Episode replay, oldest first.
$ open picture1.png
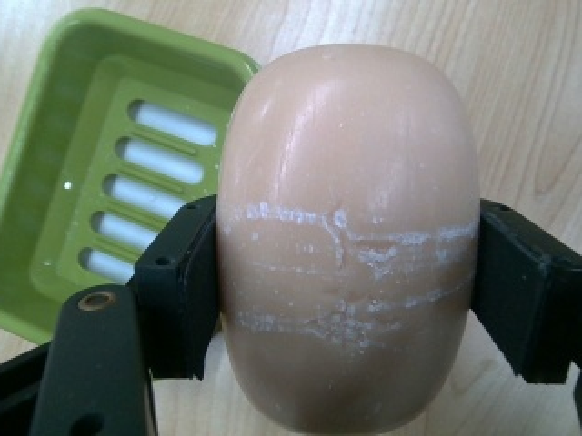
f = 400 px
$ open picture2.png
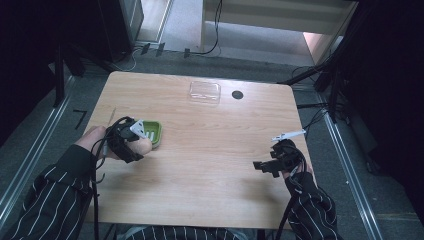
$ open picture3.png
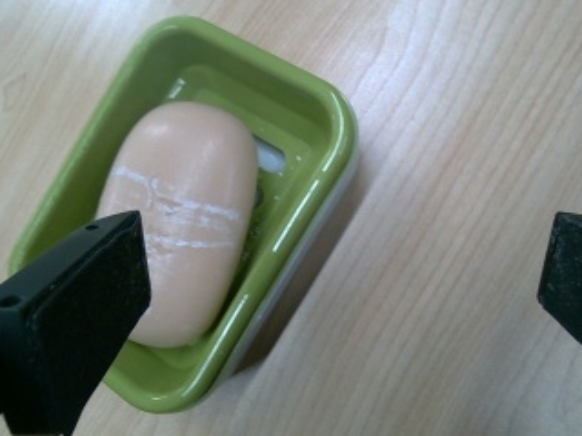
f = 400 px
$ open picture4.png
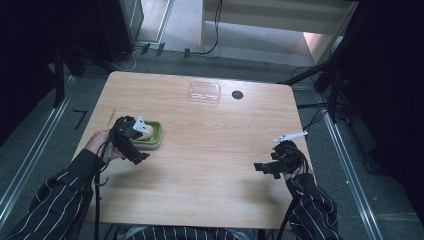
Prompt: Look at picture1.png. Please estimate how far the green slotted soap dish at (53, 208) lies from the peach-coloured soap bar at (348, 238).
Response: I'd say 15.4 centimetres.

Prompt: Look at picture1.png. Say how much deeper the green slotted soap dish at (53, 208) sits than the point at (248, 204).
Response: Close to 10.1 centimetres.

